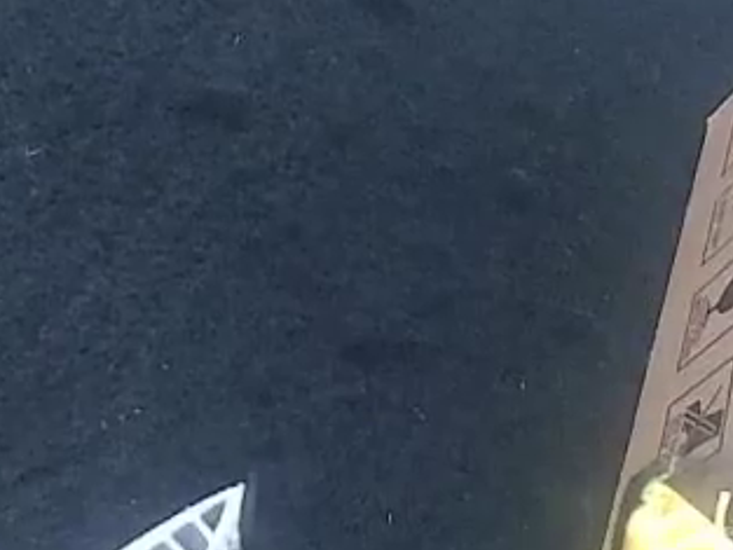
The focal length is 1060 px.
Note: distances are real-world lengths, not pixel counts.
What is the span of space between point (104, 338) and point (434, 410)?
67 mm

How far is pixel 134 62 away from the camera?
23.9 cm

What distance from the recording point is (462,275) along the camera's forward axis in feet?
0.779

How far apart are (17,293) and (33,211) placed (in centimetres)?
1.9

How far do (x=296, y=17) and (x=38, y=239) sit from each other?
9.1cm

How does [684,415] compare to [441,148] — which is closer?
[684,415]

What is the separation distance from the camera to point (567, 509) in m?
0.214

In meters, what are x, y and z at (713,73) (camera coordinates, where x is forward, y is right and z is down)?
(0.305, 0.098, -0.057)

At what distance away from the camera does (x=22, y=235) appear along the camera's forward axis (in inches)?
8.16

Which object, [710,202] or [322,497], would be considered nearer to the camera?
[322,497]

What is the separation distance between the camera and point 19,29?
234 millimetres

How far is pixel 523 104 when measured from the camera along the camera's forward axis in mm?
273

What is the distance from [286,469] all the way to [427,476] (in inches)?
1.13

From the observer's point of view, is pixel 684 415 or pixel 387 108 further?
pixel 387 108

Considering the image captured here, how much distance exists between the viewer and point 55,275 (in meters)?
0.205

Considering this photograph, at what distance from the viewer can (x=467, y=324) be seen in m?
0.231

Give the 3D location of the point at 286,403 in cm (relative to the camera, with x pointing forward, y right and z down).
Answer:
(20.6, -1.6, 2.5)

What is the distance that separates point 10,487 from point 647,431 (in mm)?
124

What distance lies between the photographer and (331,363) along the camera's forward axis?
21.4 cm

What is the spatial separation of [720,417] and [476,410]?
0.165ft

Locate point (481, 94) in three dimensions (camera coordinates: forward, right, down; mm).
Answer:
(270, 29, -45)
